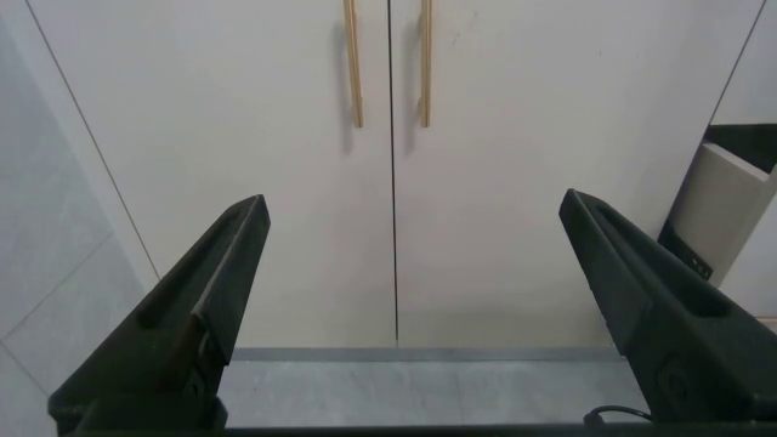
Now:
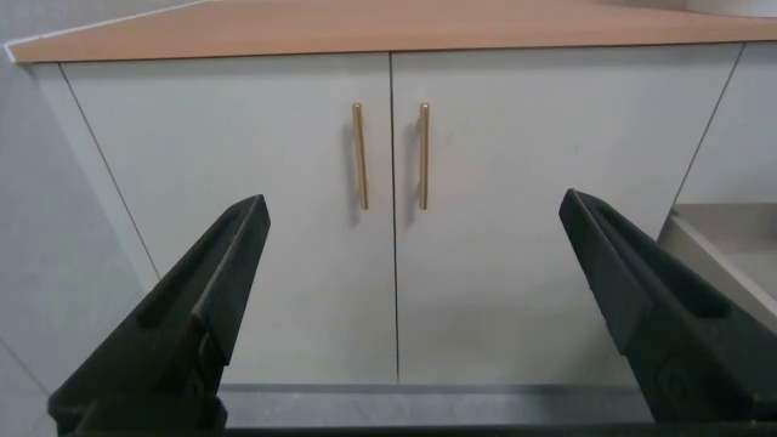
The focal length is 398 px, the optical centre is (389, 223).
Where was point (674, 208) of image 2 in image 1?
[707, 134]
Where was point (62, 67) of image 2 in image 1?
out of view
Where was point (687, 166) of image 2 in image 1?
[726, 78]
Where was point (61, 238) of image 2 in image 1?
[12, 157]
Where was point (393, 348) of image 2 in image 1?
[392, 306]
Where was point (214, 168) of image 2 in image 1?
[189, 80]
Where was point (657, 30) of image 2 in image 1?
out of view
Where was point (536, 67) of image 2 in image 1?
out of view
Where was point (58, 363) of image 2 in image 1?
[9, 299]
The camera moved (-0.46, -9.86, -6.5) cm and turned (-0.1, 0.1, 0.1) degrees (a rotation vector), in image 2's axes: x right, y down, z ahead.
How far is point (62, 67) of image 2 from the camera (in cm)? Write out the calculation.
Match in image 1: out of view, so can't triangulate
Depth ≈ 47.0 cm
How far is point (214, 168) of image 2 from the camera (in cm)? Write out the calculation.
Match in image 1: (189, 80)
Lens distortion: small
With the camera's turn undone = (189, 80) rotated by (0.1, -0.1, -0.1) degrees = (188, 79)
Parallax in y = 79 − 168 = -89 px
Pixels from centre = 79 − 223 = -144 px
Depth = (focal length × move down − pixels from centre × move ahead) ÷ parallax = (398 × (-9.86) − (-144) × (-6.5)) ÷ (-89) = (-3924.28 − 936) ÷ (-89) = -4860.28 ÷ (-89) = 54.6 cm
